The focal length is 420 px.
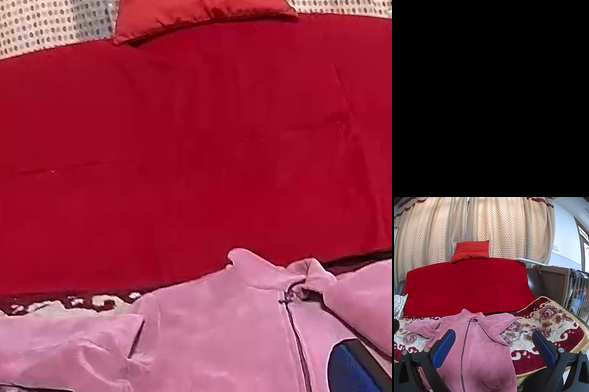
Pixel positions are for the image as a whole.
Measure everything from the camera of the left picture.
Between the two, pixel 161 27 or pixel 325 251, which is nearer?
pixel 325 251

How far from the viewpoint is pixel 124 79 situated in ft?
2.75

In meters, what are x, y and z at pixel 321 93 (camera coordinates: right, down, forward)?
(0.255, -0.205, 0.802)

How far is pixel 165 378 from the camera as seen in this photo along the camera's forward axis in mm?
440

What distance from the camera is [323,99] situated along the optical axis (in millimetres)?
800

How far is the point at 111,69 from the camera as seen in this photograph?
84.6cm

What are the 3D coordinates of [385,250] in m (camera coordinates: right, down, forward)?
(0.347, 0.094, 0.705)

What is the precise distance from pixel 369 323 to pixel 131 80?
2.104ft

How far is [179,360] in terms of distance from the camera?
46.7 centimetres

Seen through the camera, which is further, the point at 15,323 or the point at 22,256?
the point at 22,256

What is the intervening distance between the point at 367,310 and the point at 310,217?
273 mm

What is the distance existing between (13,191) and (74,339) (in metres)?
0.45

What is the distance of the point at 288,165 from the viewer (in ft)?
2.52

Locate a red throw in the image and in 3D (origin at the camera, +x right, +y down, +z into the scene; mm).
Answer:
[170, 161], at (-47, -65, 791)

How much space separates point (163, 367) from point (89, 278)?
31.8 cm

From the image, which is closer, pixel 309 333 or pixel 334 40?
pixel 309 333

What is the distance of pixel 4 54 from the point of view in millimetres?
1016

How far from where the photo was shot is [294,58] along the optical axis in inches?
32.42
